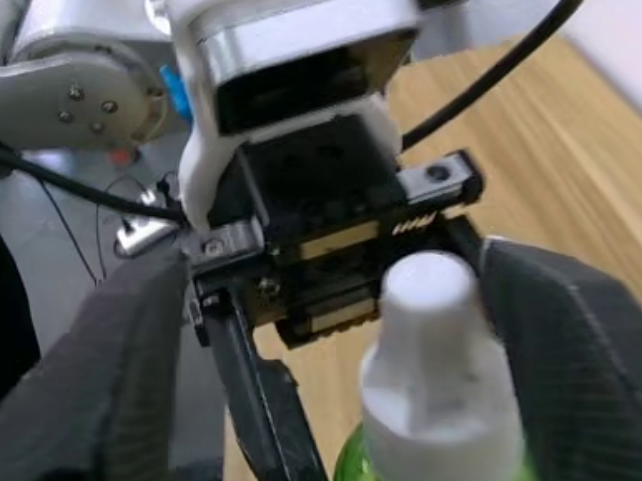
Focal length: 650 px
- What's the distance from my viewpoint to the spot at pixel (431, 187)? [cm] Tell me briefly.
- In camera coordinates, the spot at pixel (431, 187) has a depth of 15.5 cm.
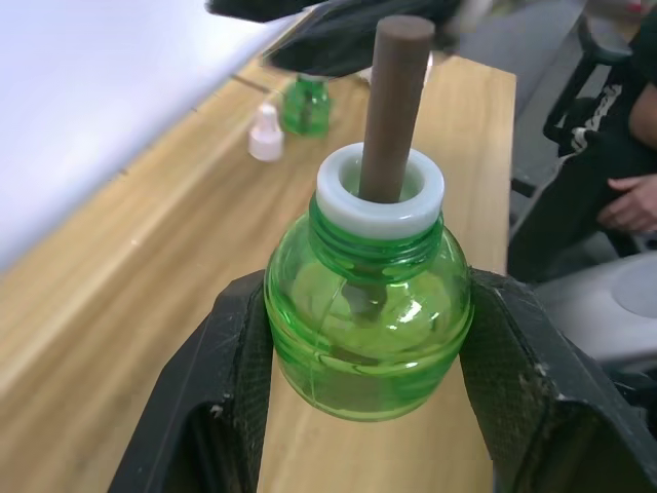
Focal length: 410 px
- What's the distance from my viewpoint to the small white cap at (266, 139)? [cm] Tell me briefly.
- In camera coordinates, the small white cap at (266, 139) has a depth of 31.8 cm.
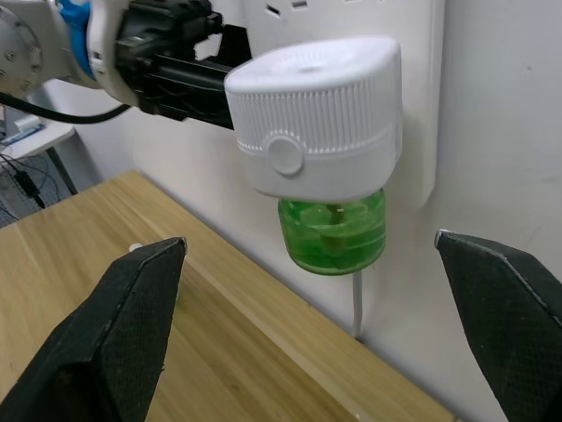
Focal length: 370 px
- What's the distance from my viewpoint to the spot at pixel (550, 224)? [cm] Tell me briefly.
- In camera coordinates, the spot at pixel (550, 224) has a depth of 16.7 cm.
